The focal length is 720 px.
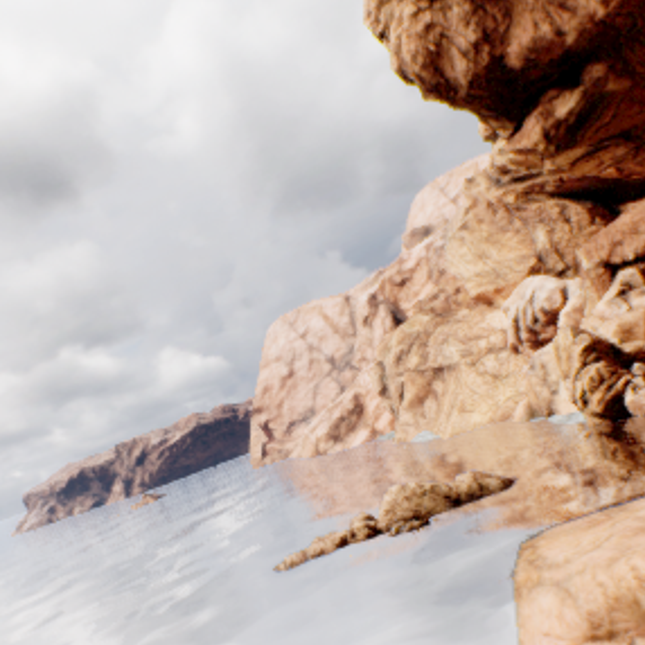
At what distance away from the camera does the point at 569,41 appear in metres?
33.4

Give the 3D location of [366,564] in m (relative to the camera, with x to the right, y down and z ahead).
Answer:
(2.53, 14.66, 41.94)

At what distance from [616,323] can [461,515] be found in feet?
89.8

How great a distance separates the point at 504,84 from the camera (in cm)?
3761

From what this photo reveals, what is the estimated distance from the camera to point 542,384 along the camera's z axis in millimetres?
73632

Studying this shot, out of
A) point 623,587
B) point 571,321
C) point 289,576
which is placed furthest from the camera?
point 571,321

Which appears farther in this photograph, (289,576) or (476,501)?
(476,501)

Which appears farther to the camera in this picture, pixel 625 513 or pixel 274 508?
pixel 274 508

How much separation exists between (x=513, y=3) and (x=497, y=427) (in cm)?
5234

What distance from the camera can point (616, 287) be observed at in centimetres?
6814

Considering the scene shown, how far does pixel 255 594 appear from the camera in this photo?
43.7m

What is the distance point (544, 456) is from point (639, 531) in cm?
4917

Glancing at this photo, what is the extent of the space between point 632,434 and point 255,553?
29238 millimetres

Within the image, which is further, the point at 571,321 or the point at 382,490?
the point at 571,321

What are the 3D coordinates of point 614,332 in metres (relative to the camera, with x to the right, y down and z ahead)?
(24.15, 1.54, 64.73)

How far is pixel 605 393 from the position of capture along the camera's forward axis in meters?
59.7

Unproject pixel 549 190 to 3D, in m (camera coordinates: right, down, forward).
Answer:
(22.69, -12.64, 80.64)

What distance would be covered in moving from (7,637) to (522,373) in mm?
57417

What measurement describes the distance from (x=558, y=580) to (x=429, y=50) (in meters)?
32.9

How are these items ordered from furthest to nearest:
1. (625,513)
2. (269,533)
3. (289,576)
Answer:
(269,533)
(289,576)
(625,513)

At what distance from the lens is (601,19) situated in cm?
3182

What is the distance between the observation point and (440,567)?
36.9 m

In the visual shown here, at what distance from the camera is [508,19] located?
35.0 metres
